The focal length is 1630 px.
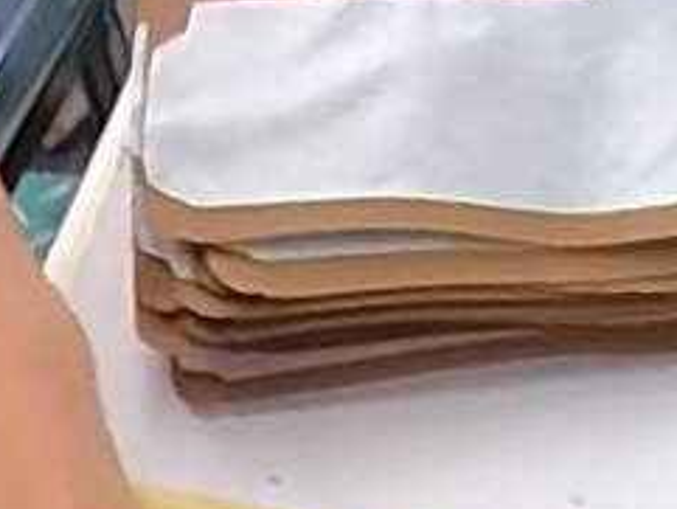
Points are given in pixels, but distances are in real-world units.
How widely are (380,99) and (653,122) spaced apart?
2.23 inches

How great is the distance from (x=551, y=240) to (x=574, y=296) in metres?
0.012

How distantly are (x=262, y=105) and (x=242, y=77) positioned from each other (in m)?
0.011

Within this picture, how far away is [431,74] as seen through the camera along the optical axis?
341 millimetres

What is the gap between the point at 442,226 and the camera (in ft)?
1.051

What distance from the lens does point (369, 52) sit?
345mm

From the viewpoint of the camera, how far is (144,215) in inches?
12.81

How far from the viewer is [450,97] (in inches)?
13.30

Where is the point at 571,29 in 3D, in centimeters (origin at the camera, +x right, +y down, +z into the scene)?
(5.1, -4.9, 35.3)

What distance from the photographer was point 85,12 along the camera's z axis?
789 mm

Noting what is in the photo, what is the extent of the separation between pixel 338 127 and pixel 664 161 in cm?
6.7

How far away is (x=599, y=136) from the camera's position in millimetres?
331

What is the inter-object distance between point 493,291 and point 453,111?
0.040 metres

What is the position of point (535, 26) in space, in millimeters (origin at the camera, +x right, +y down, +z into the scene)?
(43, -50, 354)

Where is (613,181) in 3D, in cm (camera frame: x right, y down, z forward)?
(5.6, -1.5, 32.6)

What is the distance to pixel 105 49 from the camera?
79.3 cm

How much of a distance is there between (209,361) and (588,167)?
0.085 meters

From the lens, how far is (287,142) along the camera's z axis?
1.073 ft
